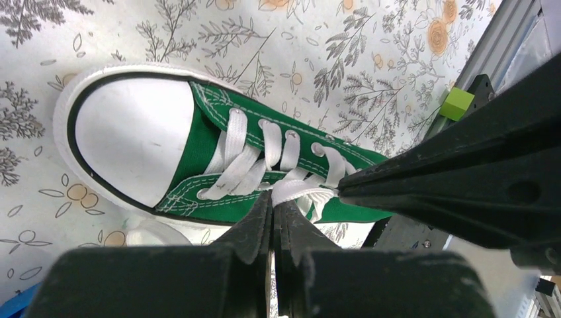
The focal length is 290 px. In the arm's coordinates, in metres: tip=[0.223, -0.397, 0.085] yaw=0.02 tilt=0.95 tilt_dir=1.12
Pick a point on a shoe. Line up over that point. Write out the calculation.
Shoe: pixel (178, 147)
Going straight down, the gripper lands at: (227, 182)
Offset right in the image ≈ -0.044 m
Offset up in the image ≈ 0.027 m
Image right, in the arm's axes = (cos(yaw), sin(yaw)) = (cos(0.02), sin(0.02)) = (1.000, 0.020)
Image up, in the arm's axes = (-sin(yaw), cos(yaw)) = (-0.020, 1.000)
Move = offset right * image right + offset up * image up = -0.044 * (1.000, 0.020) + 0.027 * (-0.020, 1.000) = (-0.045, 0.026) m
Target = tip + move = (0.223, -0.397) + (-0.045, 0.026) = (0.178, -0.371) m
Length of the move = sqrt((-0.045)^2 + 0.026^2) = 0.052 m
Already lined up (within 0.02 m)? 0.052 >= 0.02, so no
